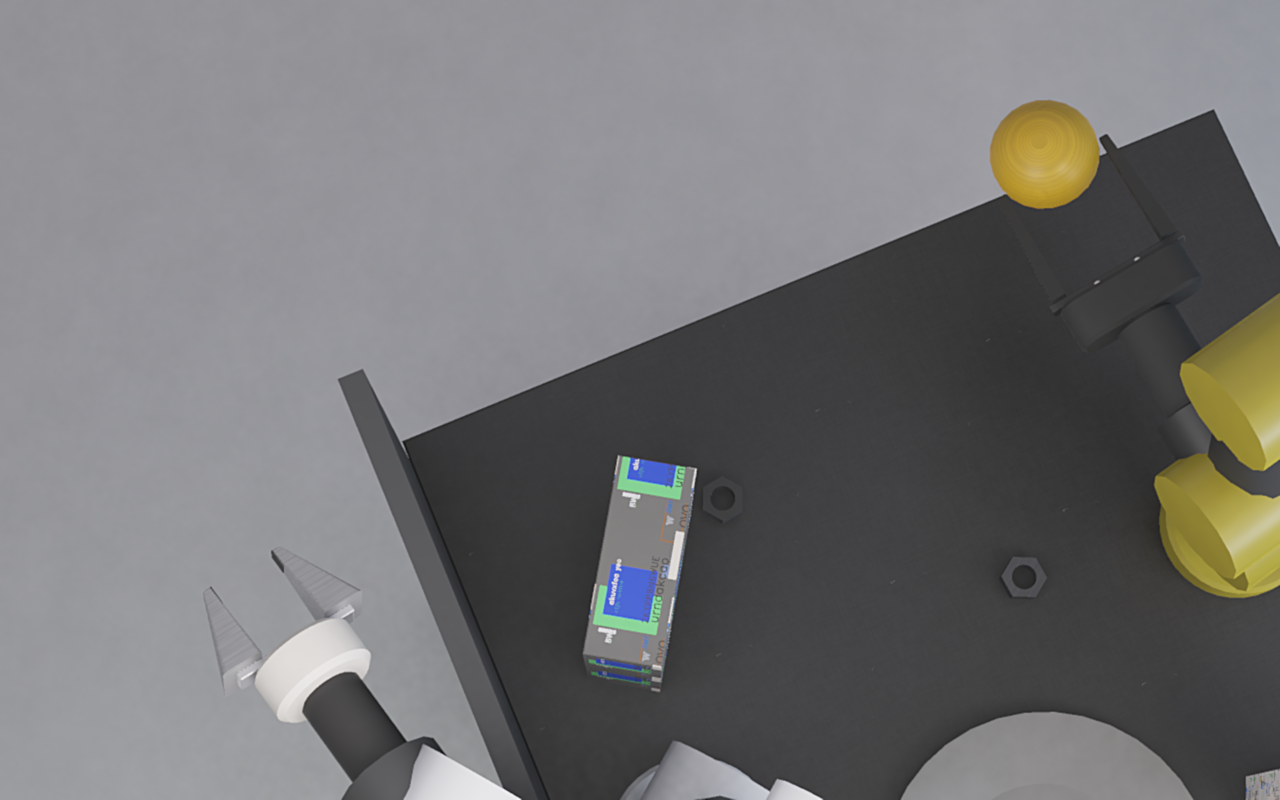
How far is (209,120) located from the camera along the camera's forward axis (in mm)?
3161

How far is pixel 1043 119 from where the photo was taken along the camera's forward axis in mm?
1982

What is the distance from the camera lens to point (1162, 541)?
7.131 ft

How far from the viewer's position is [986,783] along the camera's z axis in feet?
6.998

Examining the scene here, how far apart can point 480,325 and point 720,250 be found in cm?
29.6

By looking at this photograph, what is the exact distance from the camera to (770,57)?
10.417ft

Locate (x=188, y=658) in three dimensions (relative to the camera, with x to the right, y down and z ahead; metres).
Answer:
(-0.517, 0.296, 3.039)

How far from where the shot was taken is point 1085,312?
1968 millimetres

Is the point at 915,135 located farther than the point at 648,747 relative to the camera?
Yes

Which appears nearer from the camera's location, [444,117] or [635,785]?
[635,785]

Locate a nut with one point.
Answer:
(1032, 568)

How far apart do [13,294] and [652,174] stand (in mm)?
765

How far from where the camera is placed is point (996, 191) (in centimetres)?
314.4

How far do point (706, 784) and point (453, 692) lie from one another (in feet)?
3.634

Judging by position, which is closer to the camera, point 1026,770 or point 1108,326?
point 1108,326

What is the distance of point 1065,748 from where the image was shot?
7.000 ft

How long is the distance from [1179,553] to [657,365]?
1.484 feet

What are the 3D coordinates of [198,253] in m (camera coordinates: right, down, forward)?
(-0.521, -0.173, 3.130)
